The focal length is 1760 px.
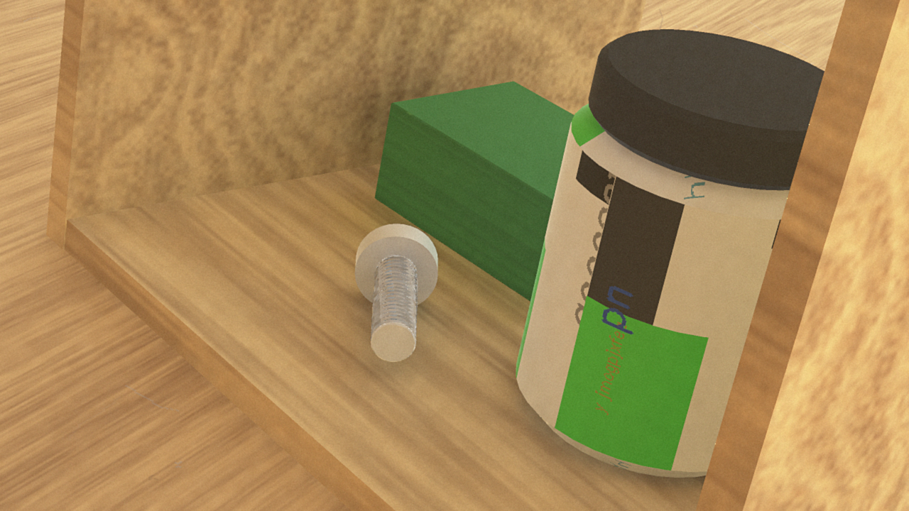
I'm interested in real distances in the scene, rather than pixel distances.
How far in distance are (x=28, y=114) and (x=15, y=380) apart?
0.163 m

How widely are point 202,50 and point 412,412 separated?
131mm

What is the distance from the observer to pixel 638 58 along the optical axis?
0.419 m

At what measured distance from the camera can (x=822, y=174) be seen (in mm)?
294

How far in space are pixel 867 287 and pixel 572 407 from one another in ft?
0.427

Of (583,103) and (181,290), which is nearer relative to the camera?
(181,290)

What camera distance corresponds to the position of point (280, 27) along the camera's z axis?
1.701 ft

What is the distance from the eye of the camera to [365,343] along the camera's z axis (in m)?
0.468

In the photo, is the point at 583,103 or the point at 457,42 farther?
the point at 583,103

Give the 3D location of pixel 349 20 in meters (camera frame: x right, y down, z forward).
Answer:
(-0.032, -0.071, 0.535)

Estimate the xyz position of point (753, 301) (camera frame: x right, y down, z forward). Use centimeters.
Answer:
(6.9, 1.1, 40.9)

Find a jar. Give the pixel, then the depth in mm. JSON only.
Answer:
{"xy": [662, 243], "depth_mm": 403}

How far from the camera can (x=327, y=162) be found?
0.557m

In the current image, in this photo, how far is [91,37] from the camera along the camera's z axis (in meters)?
0.477

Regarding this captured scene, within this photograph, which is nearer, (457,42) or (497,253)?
(497,253)

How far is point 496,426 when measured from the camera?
443mm

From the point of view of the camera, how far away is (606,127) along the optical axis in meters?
0.410

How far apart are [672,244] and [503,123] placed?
14.1 cm
